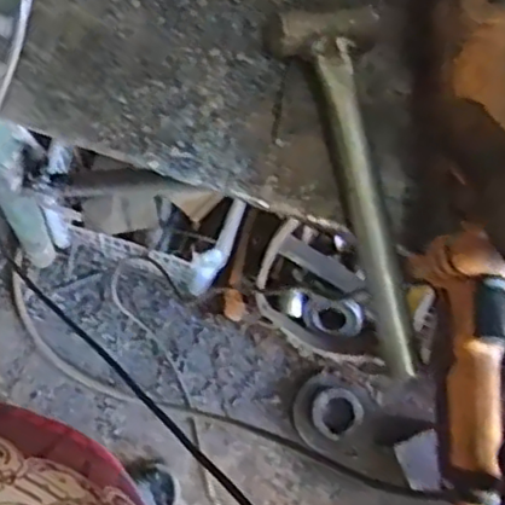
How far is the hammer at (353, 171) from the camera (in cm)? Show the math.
Opposite edges: (350, 9), (393, 377)
Physical span across the view ≈ 23.9 cm
Span in pixels = √((393 - 350)² + (377 - 9)²) = 371 px
Focal length ≈ 750 px
Depth = focal length · physical span / span in pixels = 750 · 23.9 / 371 = 48.3 cm
